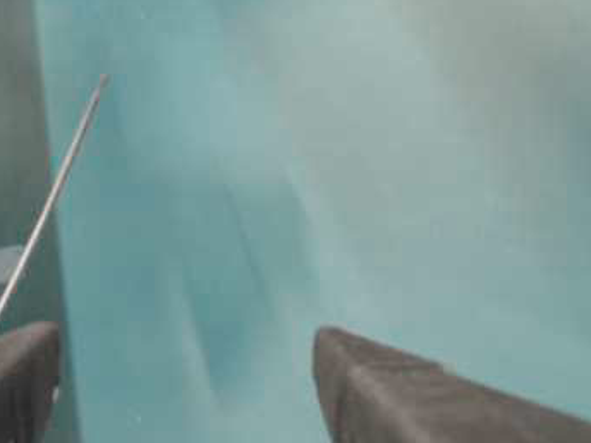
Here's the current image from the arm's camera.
[request] Estimate how far from the lens the spot at 502,361 is. Use a full sentence.
[reply] Seen from the camera, the spot at 502,361 lies at a depth of 34.2 cm.
[request] Could you estimate how far the spot at 411,45 is from the camera? Use a full sentence.
[reply] The spot at 411,45 sits 50.2 cm from the camera.
[request] Does the spot at 325,100 appear closer to the camera than the spot at 557,395 in this picture? True or false?
[reply] False
[request] Looking at this photo, what's the depth of the spot at 545,344? Use a full sentence.
[reply] The estimated depth of the spot at 545,344 from the camera is 35.0 cm.
